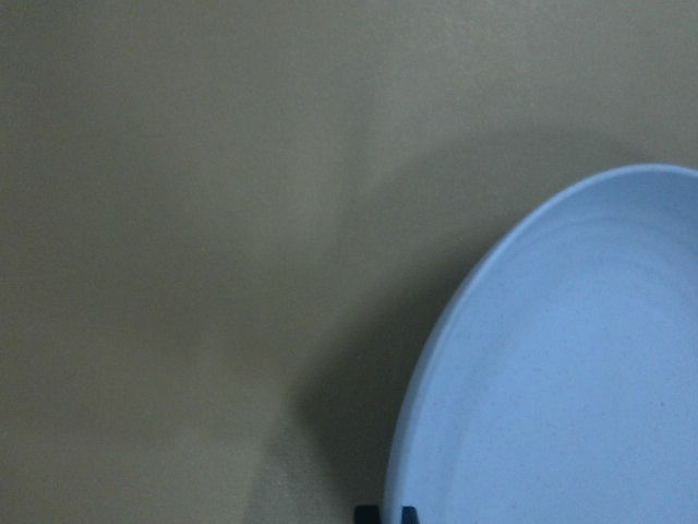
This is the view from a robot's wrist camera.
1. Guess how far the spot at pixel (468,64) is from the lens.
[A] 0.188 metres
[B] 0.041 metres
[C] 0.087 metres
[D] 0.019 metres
A
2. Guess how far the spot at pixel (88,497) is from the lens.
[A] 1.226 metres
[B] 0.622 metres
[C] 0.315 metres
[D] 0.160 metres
D
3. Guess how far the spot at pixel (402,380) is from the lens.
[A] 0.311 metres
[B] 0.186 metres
B
